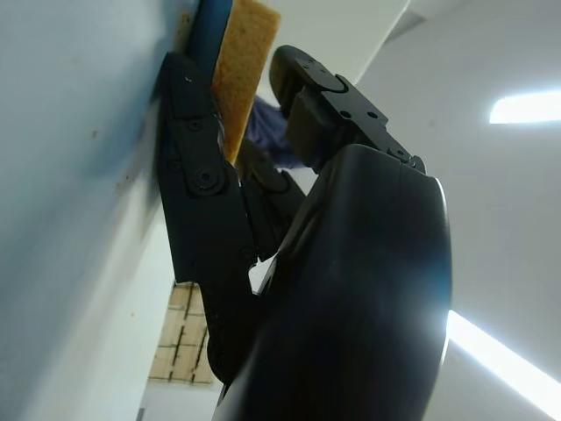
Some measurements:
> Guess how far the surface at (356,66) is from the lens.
The depth is 30 centimeters.
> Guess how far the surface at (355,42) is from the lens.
The depth is 28 centimeters.
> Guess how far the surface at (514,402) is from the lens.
The depth is 153 centimeters.
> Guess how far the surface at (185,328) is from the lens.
The depth is 338 centimeters.
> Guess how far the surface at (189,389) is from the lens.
The depth is 331 centimeters.
